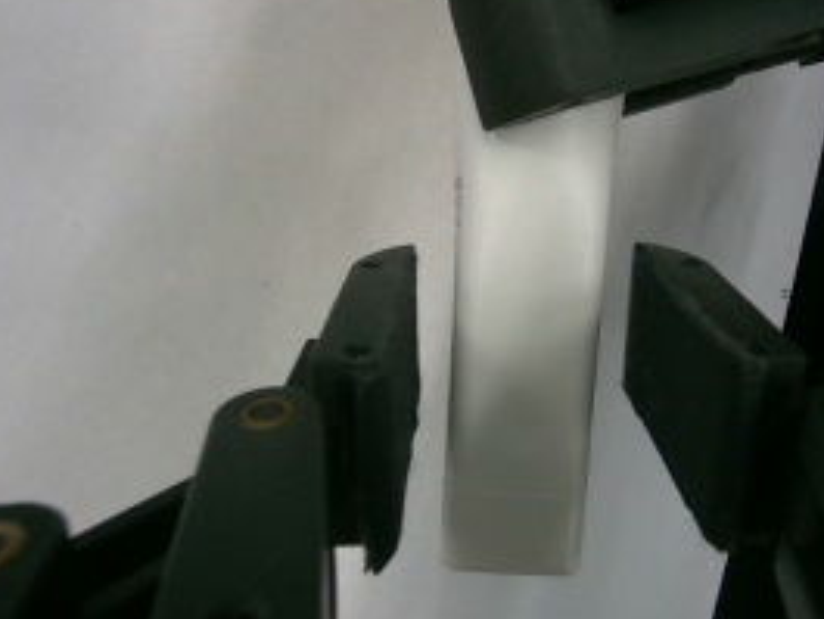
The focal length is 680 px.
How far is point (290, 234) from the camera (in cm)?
17.7
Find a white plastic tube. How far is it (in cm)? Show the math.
Location: (536, 166)
Edges: (454, 318), (594, 331)
Size in pixels = sqrt((594 - 454)**2 + (331 - 318)**2) = 141 px
Actual size ~ 1.8 cm
Distance from the camera = focal length * actual size / size in pixels = 680 * 1.8 / 141 = 8.7 cm
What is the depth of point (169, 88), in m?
0.18
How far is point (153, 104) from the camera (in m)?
0.17
